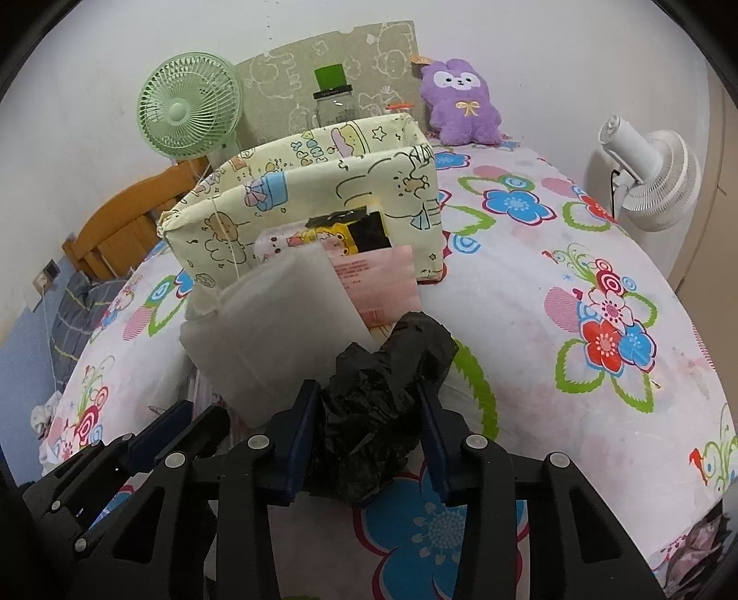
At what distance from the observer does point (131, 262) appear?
2.578ft

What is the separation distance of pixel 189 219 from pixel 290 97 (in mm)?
542

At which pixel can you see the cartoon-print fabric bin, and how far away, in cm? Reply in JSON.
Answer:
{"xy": [305, 198], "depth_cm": 14.9}

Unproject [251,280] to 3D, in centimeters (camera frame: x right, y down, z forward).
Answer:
(-5.2, -1.6, 11.9)

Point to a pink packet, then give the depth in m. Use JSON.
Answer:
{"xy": [378, 281], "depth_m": 0.143}

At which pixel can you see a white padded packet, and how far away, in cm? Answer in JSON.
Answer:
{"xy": [277, 333], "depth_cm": 11.9}

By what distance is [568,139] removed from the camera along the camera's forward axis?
475mm

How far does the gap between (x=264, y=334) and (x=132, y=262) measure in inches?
42.87

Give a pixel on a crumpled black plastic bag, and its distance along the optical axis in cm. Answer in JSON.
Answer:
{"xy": [383, 391], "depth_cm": 10.0}

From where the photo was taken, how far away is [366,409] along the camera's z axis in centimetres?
9.6

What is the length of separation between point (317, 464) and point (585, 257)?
247 mm

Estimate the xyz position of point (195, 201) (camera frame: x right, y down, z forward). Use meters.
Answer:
(-0.146, -0.098, 0.196)

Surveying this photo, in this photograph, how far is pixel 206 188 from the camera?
8.32 inches

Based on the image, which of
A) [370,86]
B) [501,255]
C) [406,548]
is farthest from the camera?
[370,86]

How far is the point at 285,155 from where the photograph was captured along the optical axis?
25.6cm

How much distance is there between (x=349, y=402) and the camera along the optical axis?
97 millimetres

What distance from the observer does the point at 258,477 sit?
0.063 meters

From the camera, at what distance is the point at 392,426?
0.100 meters

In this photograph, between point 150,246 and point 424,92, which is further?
point 150,246

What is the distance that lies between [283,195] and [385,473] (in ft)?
0.495

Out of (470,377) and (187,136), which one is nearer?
(470,377)
